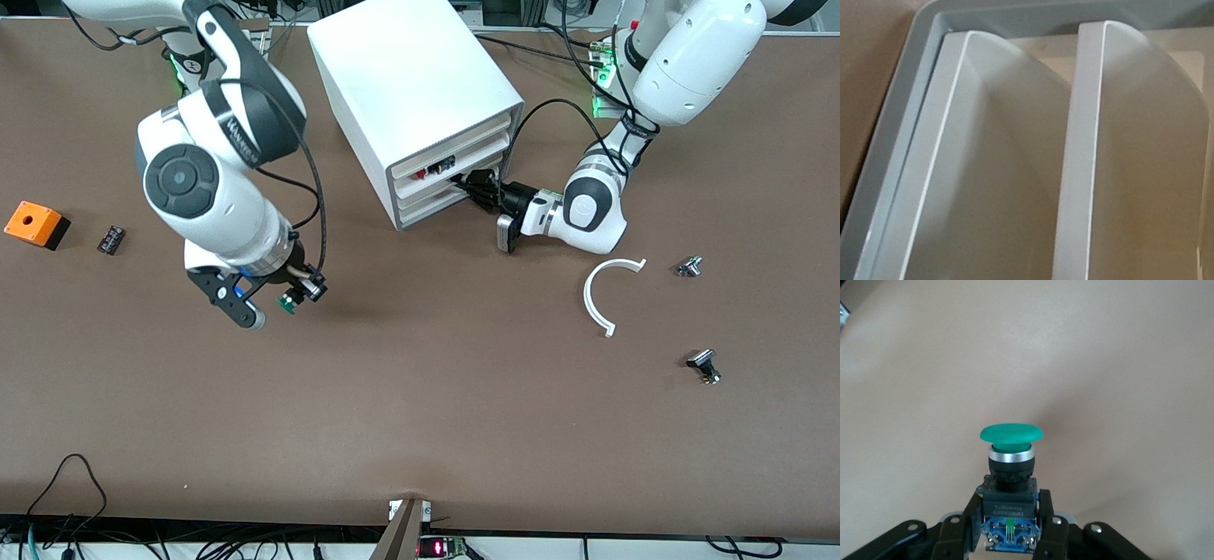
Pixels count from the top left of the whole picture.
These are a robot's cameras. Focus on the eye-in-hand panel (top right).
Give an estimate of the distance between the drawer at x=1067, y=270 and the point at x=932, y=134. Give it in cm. 8.2 centimetres
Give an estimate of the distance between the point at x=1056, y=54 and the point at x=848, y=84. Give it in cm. 9.5 centimetres
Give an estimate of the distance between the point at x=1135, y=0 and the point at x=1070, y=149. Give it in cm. 7.5 centimetres
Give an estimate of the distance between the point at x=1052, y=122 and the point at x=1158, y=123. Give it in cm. 5.9 centimetres
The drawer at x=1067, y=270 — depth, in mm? 152 millimetres
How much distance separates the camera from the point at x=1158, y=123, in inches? 9.8 inches
